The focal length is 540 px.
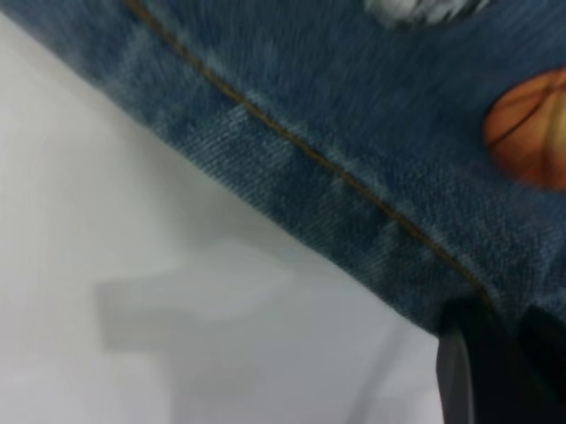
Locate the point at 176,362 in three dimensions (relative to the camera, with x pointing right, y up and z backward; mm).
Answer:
(-30, -39, -145)

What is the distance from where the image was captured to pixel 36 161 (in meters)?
0.117

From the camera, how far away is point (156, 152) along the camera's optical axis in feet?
0.392

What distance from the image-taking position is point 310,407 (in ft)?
0.518

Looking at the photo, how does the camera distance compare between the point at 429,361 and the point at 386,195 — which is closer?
the point at 386,195

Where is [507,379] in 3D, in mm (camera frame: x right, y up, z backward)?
(36, -27, -91)

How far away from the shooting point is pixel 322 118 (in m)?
0.117

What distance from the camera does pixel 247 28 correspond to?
0.109m

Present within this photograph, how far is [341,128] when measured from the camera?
11.8 cm

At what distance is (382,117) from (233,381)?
0.271ft

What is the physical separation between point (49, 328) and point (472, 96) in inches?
4.50

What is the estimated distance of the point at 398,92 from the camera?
0.383 ft

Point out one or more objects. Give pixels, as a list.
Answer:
- orange ball (535, 124)

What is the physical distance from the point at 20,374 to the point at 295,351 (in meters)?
0.071

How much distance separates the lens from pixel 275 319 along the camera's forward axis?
0.470 ft

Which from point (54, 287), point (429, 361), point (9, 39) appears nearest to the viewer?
point (9, 39)

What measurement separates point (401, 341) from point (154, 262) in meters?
0.071

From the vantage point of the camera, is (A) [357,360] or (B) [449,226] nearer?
(B) [449,226]
